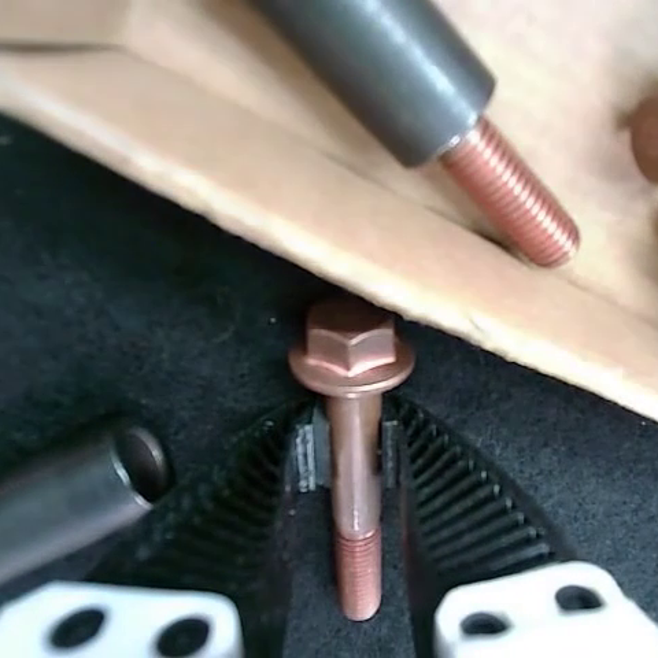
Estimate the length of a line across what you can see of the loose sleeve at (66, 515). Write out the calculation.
Real size ≈ 2.0 cm
Opposite edges: (39, 458), (82, 548)
Apparent size = sqrt((82 - 39)^2 + (548 - 458)^2) = 100 px
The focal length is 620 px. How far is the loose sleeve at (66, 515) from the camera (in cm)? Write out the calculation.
Distance = focal length * real size / apparent size = 620 * 2.0 / 100 = 12.4 cm
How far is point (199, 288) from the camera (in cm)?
11.4
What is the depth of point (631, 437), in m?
0.135
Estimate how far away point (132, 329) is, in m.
0.116
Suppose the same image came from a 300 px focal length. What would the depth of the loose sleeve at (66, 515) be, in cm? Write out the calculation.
Distance = focal length * real size / apparent size = 300 * 2.0 / 100 = 6.0 cm
